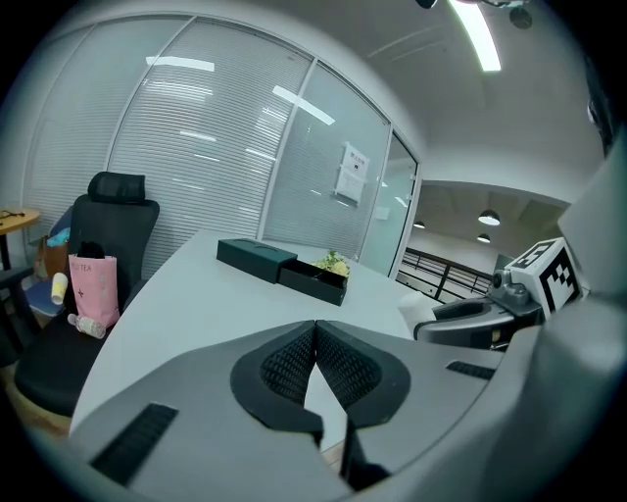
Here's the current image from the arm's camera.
**Question:** Which is the more distant of point 331,268 and point 227,222?
**Answer:** It's point 227,222.

**Question:** How far apart, point to point, are point 227,222 and point 434,236?
**Answer:** The distance is about 3806 mm.

**Question:** Point 271,118 and point 379,326: which one is nearer to the camera?
**Answer:** Point 379,326 is closer to the camera.

**Question:** Which one is closer up, point 370,266 or point 184,303?
**Answer:** Point 184,303 is in front.

**Question:** Point 434,236 is how far from the camera?
**Answer:** About 2825 mm from the camera.

**Question:** Not the pixel distance, the real one: how far is point 379,326 from point 331,268?
**Answer:** 306 mm or so.

